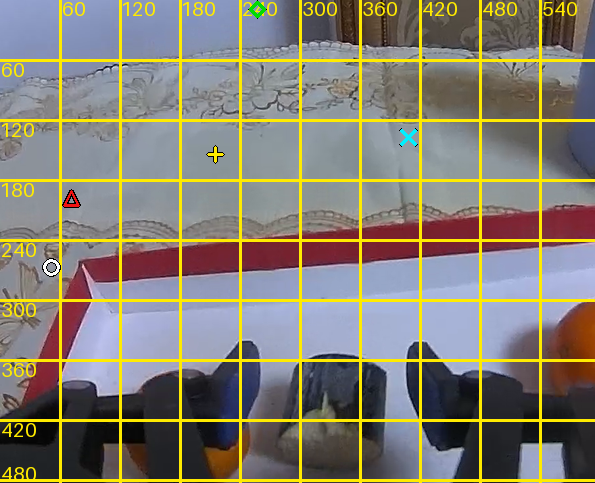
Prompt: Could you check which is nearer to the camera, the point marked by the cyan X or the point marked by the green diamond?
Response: point marked by the cyan X

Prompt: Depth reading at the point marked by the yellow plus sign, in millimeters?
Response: 354

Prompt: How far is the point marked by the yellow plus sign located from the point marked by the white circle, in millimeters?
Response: 141

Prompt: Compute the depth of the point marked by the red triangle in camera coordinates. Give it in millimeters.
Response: 336

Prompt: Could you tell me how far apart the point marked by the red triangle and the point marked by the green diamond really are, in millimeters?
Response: 574

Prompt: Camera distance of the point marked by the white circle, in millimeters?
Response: 278

